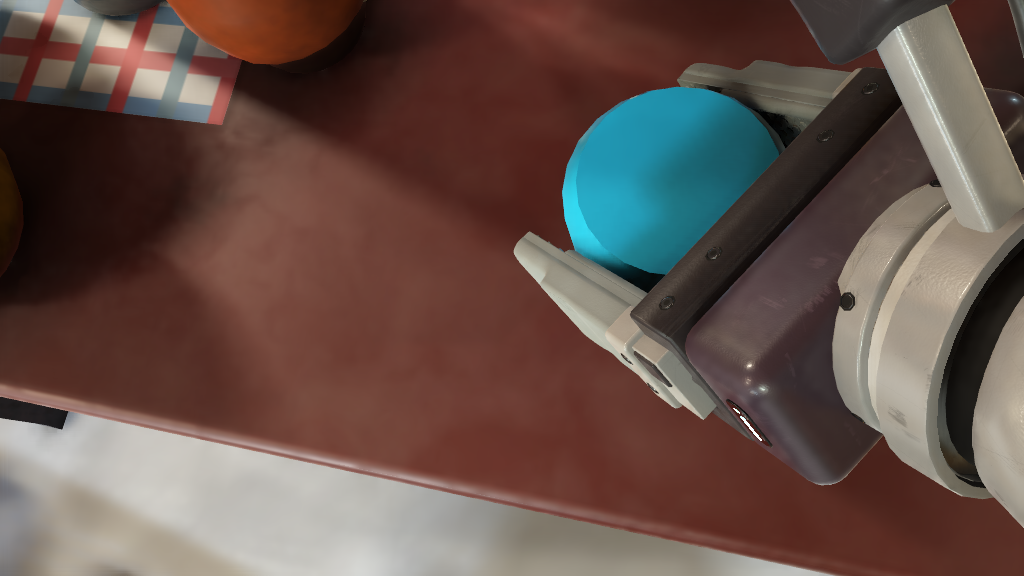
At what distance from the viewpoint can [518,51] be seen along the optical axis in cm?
41.3

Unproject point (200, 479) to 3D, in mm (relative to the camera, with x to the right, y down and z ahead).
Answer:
(-463, 285, 1211)

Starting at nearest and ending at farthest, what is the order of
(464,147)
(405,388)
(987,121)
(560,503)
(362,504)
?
(987,121)
(560,503)
(405,388)
(464,147)
(362,504)

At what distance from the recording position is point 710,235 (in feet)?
0.708

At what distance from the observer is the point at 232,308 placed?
15.84 inches

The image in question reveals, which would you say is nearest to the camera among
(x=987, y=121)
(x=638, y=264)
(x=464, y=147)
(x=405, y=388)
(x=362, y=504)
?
(x=987, y=121)

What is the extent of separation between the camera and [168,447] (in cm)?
123.4

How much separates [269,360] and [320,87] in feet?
0.478

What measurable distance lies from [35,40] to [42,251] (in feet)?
0.431

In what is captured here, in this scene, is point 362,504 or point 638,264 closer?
point 638,264

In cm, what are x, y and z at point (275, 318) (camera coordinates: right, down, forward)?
(-11.5, 1.5, 39.7)

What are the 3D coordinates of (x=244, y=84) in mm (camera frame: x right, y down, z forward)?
(-143, -109, 436)

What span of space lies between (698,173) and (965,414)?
0.120 metres

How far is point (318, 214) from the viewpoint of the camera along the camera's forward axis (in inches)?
16.06

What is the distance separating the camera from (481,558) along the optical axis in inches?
43.77

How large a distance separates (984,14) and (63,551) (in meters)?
1.331

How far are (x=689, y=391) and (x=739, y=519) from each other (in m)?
0.142

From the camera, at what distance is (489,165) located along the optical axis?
39.9 centimetres

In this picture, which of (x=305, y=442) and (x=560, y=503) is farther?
(x=305, y=442)

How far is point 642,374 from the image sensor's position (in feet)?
0.759

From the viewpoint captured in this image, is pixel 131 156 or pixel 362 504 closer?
pixel 131 156

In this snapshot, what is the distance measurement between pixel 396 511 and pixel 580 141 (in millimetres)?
965

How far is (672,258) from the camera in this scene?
25.0cm
